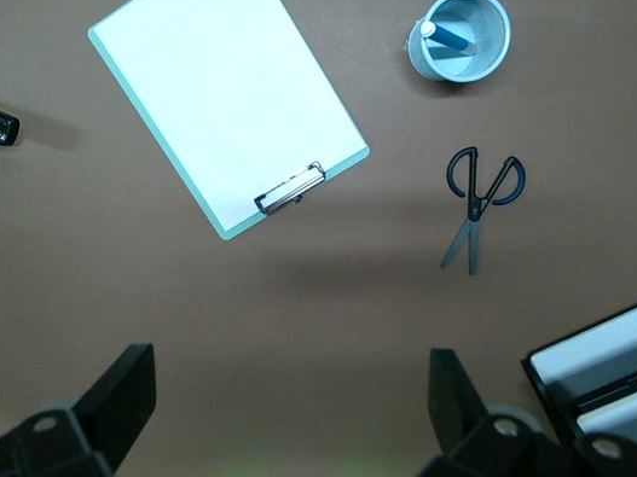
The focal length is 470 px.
how far should the hand go to the side and up or down to be in front of the blue marker seen at (x=433, y=30)
a. right: 116 millimetres, up: 178 millimetres
b. left: 116 millimetres, down: 178 millimetres
c. right: 116 millimetres, down: 178 millimetres
d. left: 116 millimetres, up: 178 millimetres
a. right: 116 millimetres, up: 178 millimetres
Along the line the hand is pointing, how far ahead of the fingertips does the blue marker seen at (x=433, y=30) lie?
a. 145 millimetres
b. 645 millimetres
c. 305 millimetres
d. 1364 millimetres
c. 305 millimetres
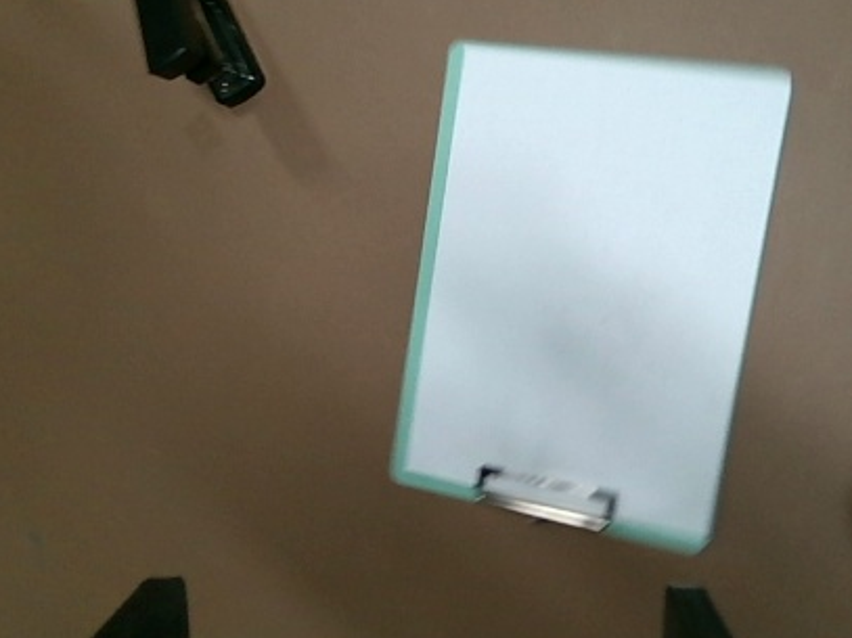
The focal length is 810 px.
how far should the hand go to the side and up or down to be in front of the notepad seen at (x=603, y=180)
a. left: 91 millimetres, down: 100 millimetres
b. right: 91 millimetres, down: 100 millimetres
c. left: 91 millimetres, up: 100 millimetres
d. right: 91 millimetres, up: 100 millimetres
d. right: 91 millimetres, up: 100 millimetres
Along the line the hand is pointing, how far ahead of the fingertips does the notepad seen at (x=603, y=180) lie?
a. 2495 millimetres
b. 709 millimetres
c. 1330 millimetres
d. 378 millimetres
d. 378 millimetres
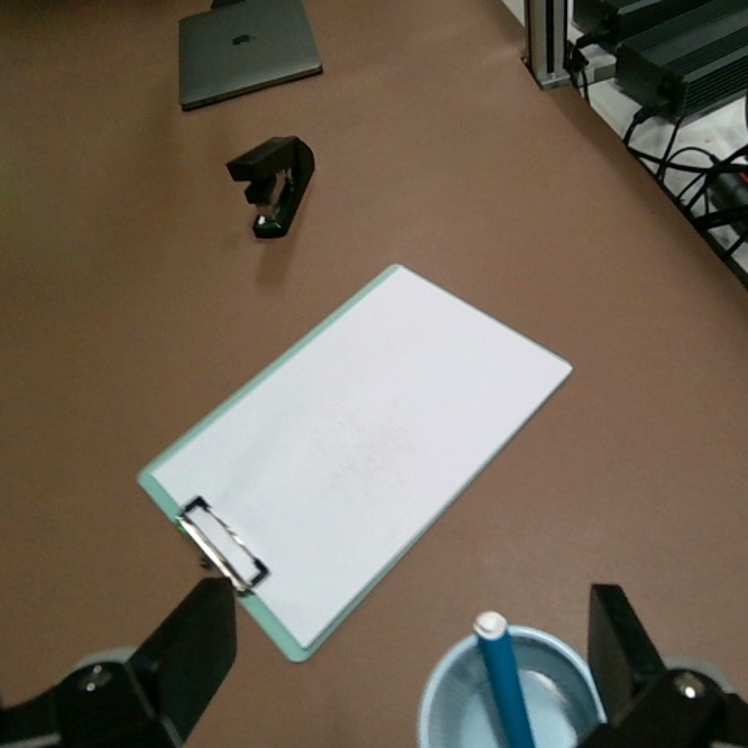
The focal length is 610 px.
how far should the hand go to the side and up or down to be in front of the blue marker seen at (x=490, y=624)
a. right: 27 millimetres, up: 72 millimetres
b. right: 27 millimetres, down: 72 millimetres
c. left: 27 millimetres, up: 72 millimetres
d. left: 27 millimetres, down: 72 millimetres
b. right: 27 millimetres, down: 72 millimetres
Along the line the hand is pointing, how far ahead of the fingertips does the blue marker seen at (x=490, y=624) lie?
a. 114 millimetres
b. 243 millimetres
a. 114 millimetres
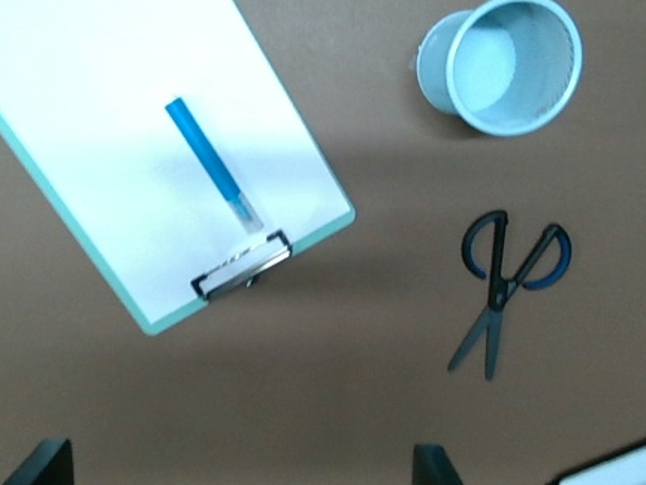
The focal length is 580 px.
how far should the hand go to the side and up or down to be in front of the blue marker seen at (x=211, y=162)
a. left: 48 millimetres, down: 93 millimetres
b. left: 48 millimetres, up: 93 millimetres
c. right: 48 millimetres, up: 93 millimetres
d. right: 48 millimetres, down: 93 millimetres
b. left: 48 millimetres, up: 93 millimetres
Along the line the hand is pointing, how far ahead of the fingertips does the blue marker seen at (x=211, y=162) lie?
a. 326 millimetres
b. 940 millimetres
c. 192 millimetres
d. 554 millimetres
a. 326 millimetres
